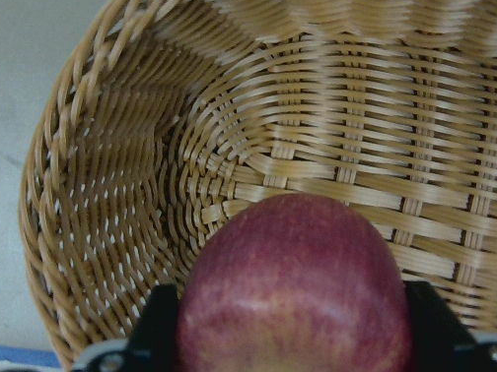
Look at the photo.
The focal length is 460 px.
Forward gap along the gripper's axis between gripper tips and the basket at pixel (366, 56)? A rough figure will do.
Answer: ~6cm.
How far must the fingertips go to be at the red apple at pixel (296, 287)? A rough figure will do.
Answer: ~5cm.
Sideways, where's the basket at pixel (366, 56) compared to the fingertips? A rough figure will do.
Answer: Right: 4cm.
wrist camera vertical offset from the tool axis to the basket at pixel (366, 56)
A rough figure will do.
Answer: Up: 9cm.
